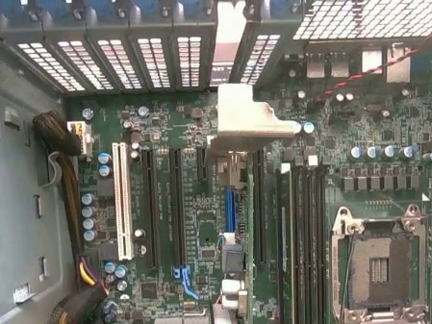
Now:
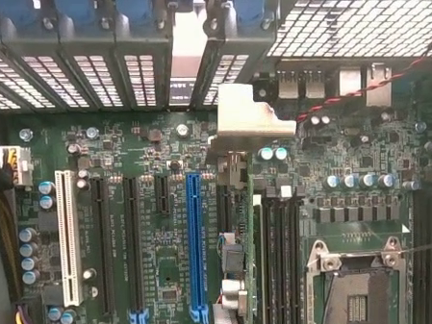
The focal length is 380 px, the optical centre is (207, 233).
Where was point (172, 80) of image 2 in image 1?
[213, 64]
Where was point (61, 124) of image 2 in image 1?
[115, 105]
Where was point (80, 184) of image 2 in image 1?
[133, 154]
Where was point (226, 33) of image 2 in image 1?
[261, 15]
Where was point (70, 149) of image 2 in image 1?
[125, 125]
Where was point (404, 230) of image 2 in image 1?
[424, 198]
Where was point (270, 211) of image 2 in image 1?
[299, 180]
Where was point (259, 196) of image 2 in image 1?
[288, 165]
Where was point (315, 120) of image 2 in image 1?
[339, 97]
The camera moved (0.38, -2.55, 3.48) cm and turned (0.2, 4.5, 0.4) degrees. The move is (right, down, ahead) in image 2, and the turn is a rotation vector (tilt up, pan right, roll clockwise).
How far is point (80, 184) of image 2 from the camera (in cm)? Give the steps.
In image 1: (133, 154)
Lens distortion: small
With the camera's turn undone = (133, 154) rotated by (-0.2, -4.5, -0.4) degrees = (101, 155)
Shift in y = 155 − 184 = -29 px
Pixels from centre = 155 − 233 = -78 px
Depth = (focal length × move down − pixels from centre × move ahead) ÷ shift = (380 × (-2.55) − (-78) × 3.48) ÷ (-29) = (-969 − (-271.44)) ÷ (-29) = -697.56 ÷ (-29) = 24.1 cm
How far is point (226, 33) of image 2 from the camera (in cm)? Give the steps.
In image 1: (261, 15)
Lens distortion: small
With the camera's turn undone = (261, 15) rotated by (-0.2, -4.5, -0.4) degrees = (229, 18)
Shift in y = 18 − 33 = -15 px
Pixels from centre = 18 − 233 = -215 px
Depth = (focal length × move down − pixels from centre × move ahead) ÷ shift = (380 × (-2.55) − (-215) × 3.48) ÷ (-15) = (-969 − (-748.2)) ÷ (-15) = -220.8 ÷ (-15) = 14.7 cm
